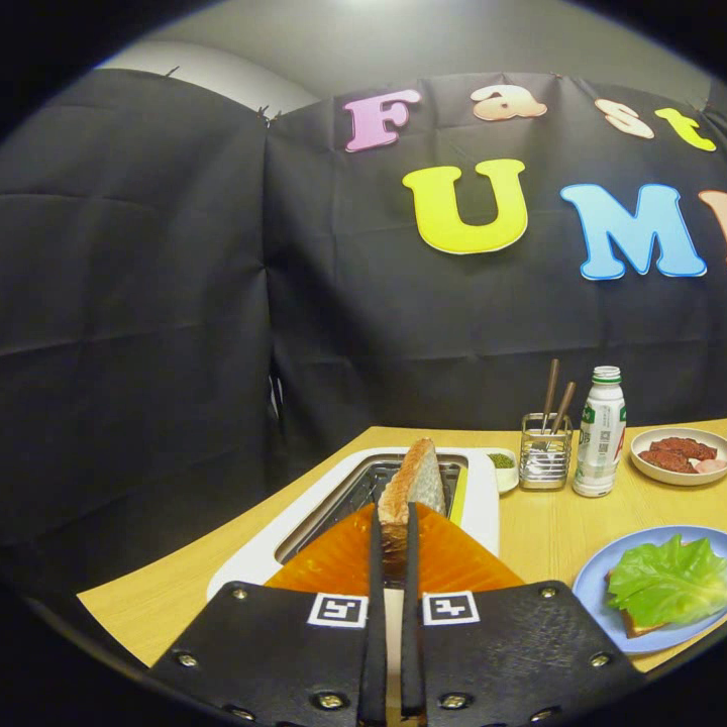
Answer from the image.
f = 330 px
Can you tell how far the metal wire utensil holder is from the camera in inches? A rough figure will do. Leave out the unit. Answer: 17
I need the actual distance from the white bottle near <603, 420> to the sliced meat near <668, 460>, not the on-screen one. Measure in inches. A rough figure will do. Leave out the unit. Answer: 8
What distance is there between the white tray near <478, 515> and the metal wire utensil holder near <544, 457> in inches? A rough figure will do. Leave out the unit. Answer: 13
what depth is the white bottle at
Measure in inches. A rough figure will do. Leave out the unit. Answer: 14
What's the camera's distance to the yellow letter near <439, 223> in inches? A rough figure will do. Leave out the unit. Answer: 29
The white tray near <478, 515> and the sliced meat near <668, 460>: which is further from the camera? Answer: sliced meat
